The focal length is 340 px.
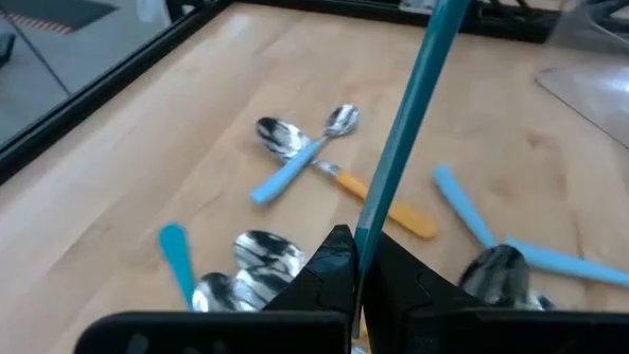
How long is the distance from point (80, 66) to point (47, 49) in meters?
0.376

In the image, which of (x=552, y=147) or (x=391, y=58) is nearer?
(x=552, y=147)

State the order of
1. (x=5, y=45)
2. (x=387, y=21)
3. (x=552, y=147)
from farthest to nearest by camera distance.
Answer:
(x=5, y=45), (x=387, y=21), (x=552, y=147)

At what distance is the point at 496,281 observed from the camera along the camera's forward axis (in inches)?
8.70

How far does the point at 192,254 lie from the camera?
10.45 inches

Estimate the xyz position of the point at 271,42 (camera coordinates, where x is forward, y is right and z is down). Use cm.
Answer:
(49.3, -6.2, -19.1)

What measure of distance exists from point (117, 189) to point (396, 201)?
25.0 centimetres

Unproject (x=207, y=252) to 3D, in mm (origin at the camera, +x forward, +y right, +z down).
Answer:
(267, -84, 59)

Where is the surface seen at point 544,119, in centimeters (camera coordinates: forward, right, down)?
(37.1, 25.0, -6.3)

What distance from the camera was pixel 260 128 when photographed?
1.100 ft

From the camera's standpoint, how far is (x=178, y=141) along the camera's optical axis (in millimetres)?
354

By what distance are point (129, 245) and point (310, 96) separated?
24.3cm

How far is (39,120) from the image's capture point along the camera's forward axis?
351 millimetres

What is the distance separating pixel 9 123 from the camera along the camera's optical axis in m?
1.742

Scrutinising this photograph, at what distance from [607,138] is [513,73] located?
0.434ft

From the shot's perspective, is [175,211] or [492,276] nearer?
[492,276]

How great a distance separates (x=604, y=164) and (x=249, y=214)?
335 millimetres

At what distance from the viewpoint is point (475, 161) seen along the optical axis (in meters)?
0.329

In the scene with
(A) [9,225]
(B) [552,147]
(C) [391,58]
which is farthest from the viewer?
(C) [391,58]

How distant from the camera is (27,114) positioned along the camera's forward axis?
1.788 m

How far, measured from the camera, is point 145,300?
24.2 cm

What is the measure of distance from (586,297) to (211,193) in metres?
0.300

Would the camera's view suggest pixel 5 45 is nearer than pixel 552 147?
No
